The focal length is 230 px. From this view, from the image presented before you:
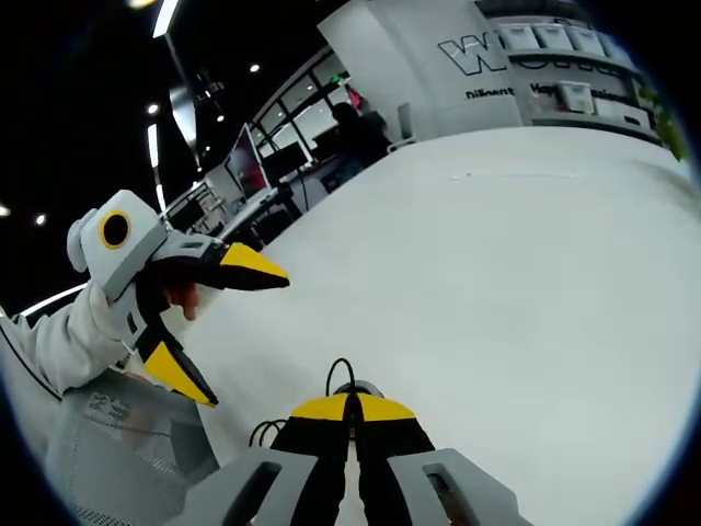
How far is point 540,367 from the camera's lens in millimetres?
109

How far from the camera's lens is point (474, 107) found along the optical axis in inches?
41.90

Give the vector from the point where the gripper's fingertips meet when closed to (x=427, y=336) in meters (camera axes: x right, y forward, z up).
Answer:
(0.056, 0.052, 0.015)

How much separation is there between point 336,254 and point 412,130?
6.149ft

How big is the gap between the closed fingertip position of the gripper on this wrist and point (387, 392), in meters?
0.043

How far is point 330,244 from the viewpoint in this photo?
404 mm

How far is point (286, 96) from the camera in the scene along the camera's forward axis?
8.787 feet

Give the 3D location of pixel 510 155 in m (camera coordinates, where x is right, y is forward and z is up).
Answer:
(0.358, 0.383, 0.282)

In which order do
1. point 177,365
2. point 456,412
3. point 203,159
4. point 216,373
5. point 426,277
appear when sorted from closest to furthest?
point 177,365 < point 456,412 < point 426,277 < point 216,373 < point 203,159

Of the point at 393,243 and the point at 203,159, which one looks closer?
the point at 393,243

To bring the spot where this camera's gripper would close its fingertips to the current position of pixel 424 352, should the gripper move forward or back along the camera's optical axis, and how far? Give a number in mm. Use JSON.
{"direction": "forward", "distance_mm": 43}

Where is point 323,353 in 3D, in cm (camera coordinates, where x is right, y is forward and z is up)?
(-2.9, 21.6, -7.2)

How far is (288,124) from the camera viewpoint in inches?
118.75

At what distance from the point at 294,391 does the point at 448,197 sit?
1.163 ft

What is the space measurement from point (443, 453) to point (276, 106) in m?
4.204

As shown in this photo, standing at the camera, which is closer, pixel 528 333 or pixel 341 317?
pixel 528 333

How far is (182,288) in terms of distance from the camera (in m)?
0.166

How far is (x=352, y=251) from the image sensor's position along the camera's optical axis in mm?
346

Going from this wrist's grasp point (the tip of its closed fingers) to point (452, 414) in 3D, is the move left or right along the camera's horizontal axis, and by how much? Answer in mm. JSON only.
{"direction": "right", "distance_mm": 60}

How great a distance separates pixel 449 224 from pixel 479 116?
4.805 feet

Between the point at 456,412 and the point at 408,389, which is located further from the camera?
the point at 408,389

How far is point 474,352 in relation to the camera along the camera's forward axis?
0.481 feet

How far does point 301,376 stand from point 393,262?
166mm

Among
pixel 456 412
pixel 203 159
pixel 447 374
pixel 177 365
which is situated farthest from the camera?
pixel 203 159

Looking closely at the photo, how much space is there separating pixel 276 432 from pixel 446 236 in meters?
0.282

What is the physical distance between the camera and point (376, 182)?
0.601 m

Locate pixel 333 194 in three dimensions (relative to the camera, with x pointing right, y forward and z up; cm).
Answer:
(-6.4, 70.4, 26.9)
